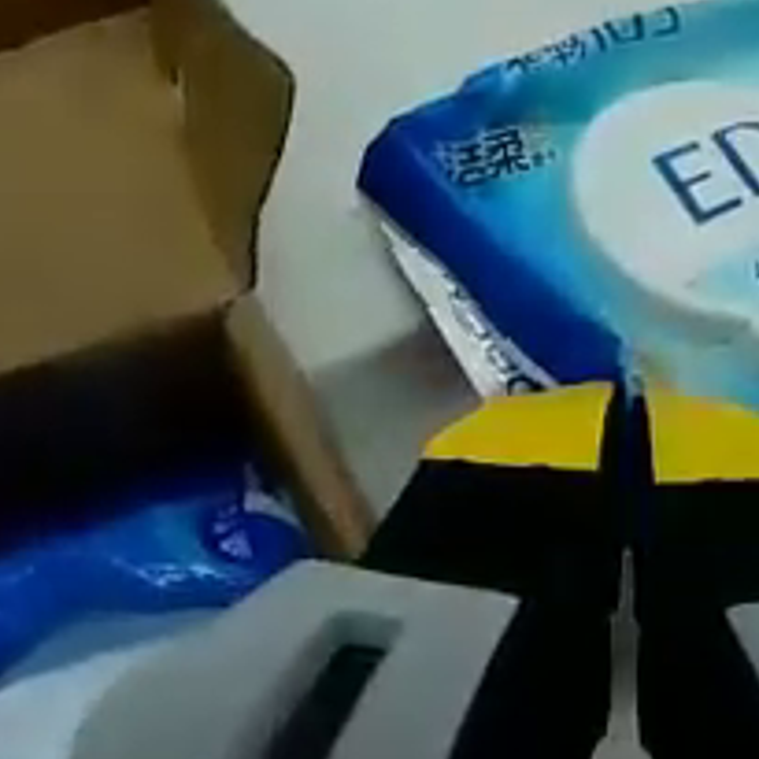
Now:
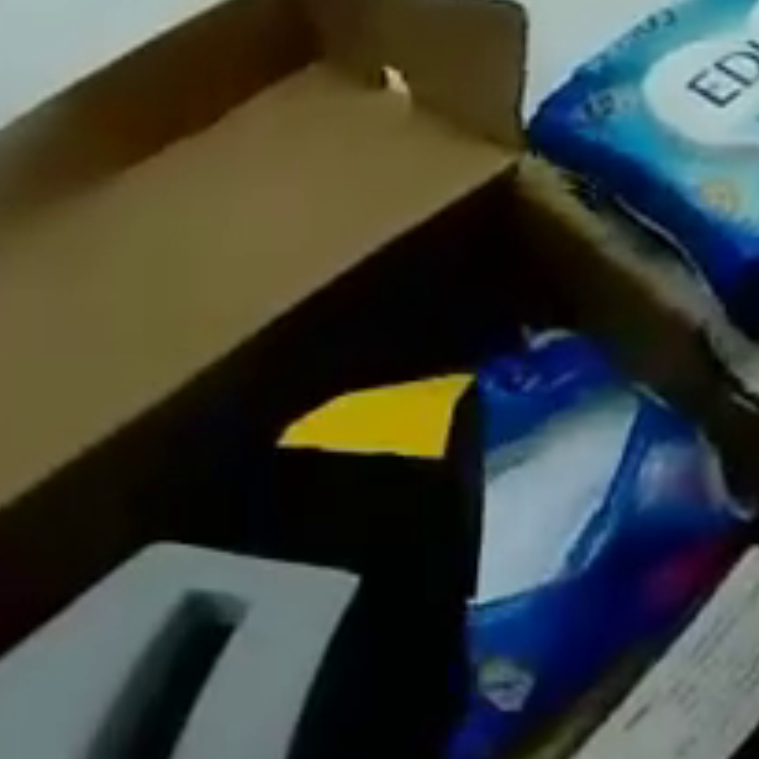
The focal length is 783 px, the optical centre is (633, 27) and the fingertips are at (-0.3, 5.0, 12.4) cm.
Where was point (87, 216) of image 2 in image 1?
out of view
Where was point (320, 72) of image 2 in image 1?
[135, 24]
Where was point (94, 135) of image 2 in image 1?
out of view
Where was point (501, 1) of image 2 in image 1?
[275, 62]
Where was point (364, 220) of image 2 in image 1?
[79, 286]
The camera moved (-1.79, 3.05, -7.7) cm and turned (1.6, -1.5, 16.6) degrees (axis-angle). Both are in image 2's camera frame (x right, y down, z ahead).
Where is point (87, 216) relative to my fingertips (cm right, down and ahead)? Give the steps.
In image 1: out of view, so can't triangulate
Estimated depth ≈ 22.4 cm
Right of the camera ≈ -19.6 cm
Down from the camera ≈ 6.8 cm
Offset = (right, down, depth) − fingertips = (-19.6, 6.8, 22.4) − (-0.3, 5.0, 12.4) = (-19.3, 1.8, 10.0) cm
Between the fingers? no
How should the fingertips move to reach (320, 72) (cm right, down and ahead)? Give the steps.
In image 1: (135, 24)
Lens distortion: too large to triangulate
Estimated depth ≈ 28.4 cm
Right of the camera ≈ -12.1 cm
Down from the camera ≈ 1.7 cm
Offset = (right, down, depth) − fingertips = (-12.1, 1.7, 28.4) − (-0.3, 5.0, 12.4) = (-11.8, -3.3, 16.0) cm
Between the fingers? no
